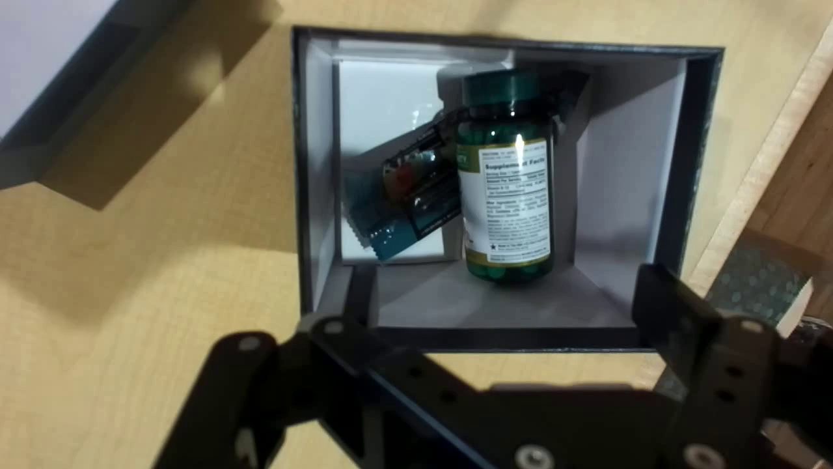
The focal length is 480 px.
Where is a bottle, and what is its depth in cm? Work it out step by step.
Pixel: (504, 145)
Opposite edges: (504, 70), (505, 283)
Apparent span = √((505 - 504)² + (283 - 70)²) = 213 px
Real span ≈ 11.0 cm
Distance = focal length × real span / apparent span = 480 × 11.0 / 213 = 24.8 cm
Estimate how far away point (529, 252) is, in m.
0.26
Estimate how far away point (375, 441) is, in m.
0.10
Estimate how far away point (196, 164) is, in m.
0.28
